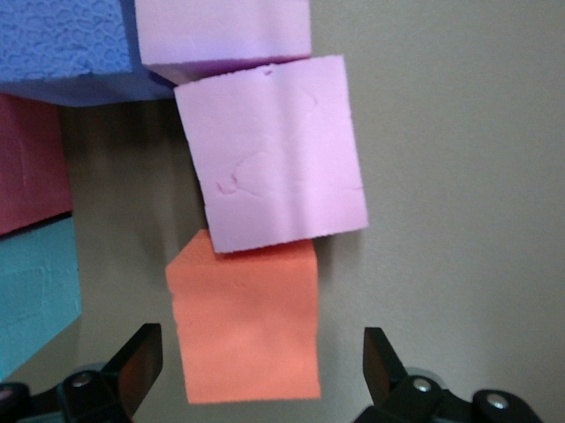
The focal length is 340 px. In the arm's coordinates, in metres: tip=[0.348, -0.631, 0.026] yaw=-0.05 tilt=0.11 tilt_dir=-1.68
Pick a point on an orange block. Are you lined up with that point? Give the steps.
Orange block: pixel (245, 306)
Going straight down, the gripper lands at: (263, 344)
Gap right in the image: about -0.004 m
Gap up in the image: about 0.033 m
Image right, in the arm's axes = (cos(yaw), sin(yaw)) = (cos(-0.05), sin(-0.05)) = (0.999, -0.050)
Image up, in the arm's axes = (-sin(yaw), cos(yaw)) = (0.050, 0.999)
Move = gap right * image right + gap up * image up = -0.004 * (0.999, -0.050) + 0.033 * (0.050, 0.999) = (-0.002, 0.033) m
Goal = tip + move = (0.348, -0.631) + (-0.002, 0.033) = (0.346, -0.598) m
Distance to move = sqrt((-0.002)^2 + 0.033^2) = 0.033 m
Lined up (within 0.02 m)? 0.033 >= 0.02, so no
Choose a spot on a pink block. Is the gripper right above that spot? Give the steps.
Pink block: pixel (269, 128)
Going straight down, the gripper lands at: (263, 344)
Gap right in the image: about 0.008 m
Gap up in the image: about 0.099 m
Image right, in the arm's axes = (cos(yaw), sin(yaw)) = (cos(-0.05), sin(-0.05)) = (0.999, -0.050)
Image up, in the arm's axes = (-sin(yaw), cos(yaw)) = (0.050, 0.999)
Move = gap right * image right + gap up * image up = 0.008 * (0.999, -0.050) + 0.099 * (0.050, 0.999) = (0.013, 0.099) m
Goal = tip + move = (0.348, -0.631) + (0.013, 0.099) = (0.361, -0.532) m
Distance to move = sqrt(0.013^2 + 0.099^2) = 0.100 m
Lined up (within 0.02 m)? 0.100 >= 0.02, so no
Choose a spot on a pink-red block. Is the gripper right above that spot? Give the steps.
Pink-red block: pixel (33, 181)
Going straight down, the gripper lands at: (263, 344)
Gap right in the image: about -0.104 m
Gap up in the image: about 0.080 m
Image right, in the arm's axes = (cos(yaw), sin(yaw)) = (cos(-0.05), sin(-0.05)) = (0.999, -0.050)
Image up, in the arm's axes = (-sin(yaw), cos(yaw)) = (0.050, 0.999)
Move = gap right * image right + gap up * image up = -0.104 * (0.999, -0.050) + 0.080 * (0.050, 0.999) = (-0.100, 0.085) m
Goal = tip + move = (0.348, -0.631) + (-0.100, 0.085) = (0.248, -0.546) m
Distance to move = sqrt((-0.100)^2 + 0.085^2) = 0.131 m
Lined up (within 0.02 m)? 0.131 >= 0.02, so no
